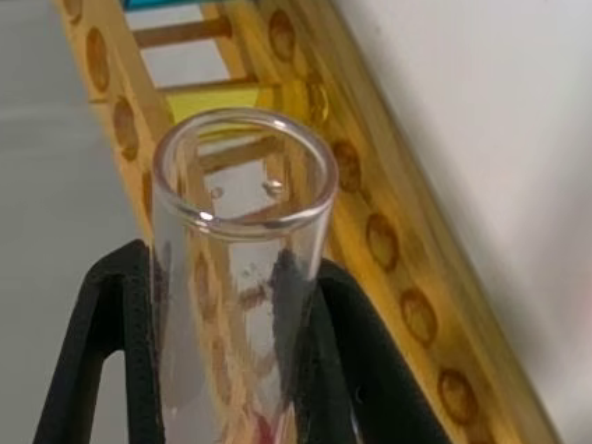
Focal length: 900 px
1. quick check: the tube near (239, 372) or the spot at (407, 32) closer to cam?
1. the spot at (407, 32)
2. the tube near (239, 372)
2. the tube near (239, 372)
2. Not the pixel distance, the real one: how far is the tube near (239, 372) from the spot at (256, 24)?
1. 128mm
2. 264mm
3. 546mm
2. 264mm
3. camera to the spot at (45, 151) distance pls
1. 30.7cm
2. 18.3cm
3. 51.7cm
3. 51.7cm
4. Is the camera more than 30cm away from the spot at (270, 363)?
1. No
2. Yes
1. No
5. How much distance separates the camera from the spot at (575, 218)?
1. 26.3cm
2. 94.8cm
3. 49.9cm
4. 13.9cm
1. 26.3cm
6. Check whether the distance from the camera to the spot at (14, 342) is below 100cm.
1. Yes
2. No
1. Yes
